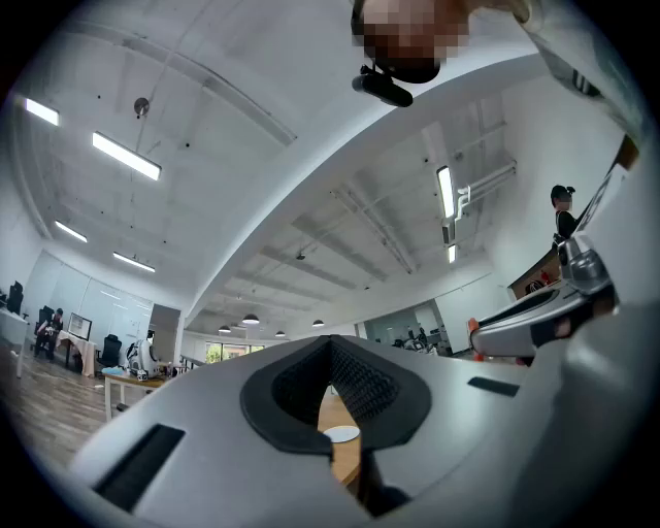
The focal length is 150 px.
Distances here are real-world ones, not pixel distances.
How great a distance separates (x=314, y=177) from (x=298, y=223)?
2276 millimetres

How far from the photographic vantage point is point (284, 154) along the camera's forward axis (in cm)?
197.7

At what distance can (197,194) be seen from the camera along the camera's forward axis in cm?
227.2

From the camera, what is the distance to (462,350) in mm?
3899

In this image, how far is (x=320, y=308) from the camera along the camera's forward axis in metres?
7.29

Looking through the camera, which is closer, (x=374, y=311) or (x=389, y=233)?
(x=389, y=233)

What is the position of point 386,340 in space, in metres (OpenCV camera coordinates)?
(2.338, 3.249, 5.673)

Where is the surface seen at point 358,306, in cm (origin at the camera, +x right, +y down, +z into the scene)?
(128.8, 198.4, 644.0)

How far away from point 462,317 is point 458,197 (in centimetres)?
448.2

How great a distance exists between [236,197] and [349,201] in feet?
6.76

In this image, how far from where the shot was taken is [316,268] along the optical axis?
5038 mm

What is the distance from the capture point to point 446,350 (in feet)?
14.36

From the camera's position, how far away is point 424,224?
3480 millimetres

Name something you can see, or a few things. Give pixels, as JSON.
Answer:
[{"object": "plate", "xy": [342, 434]}, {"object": "table", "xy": [330, 405]}]

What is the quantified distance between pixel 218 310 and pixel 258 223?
6.88 metres

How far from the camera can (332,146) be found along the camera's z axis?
0.91 m

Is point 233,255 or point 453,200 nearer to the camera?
point 233,255
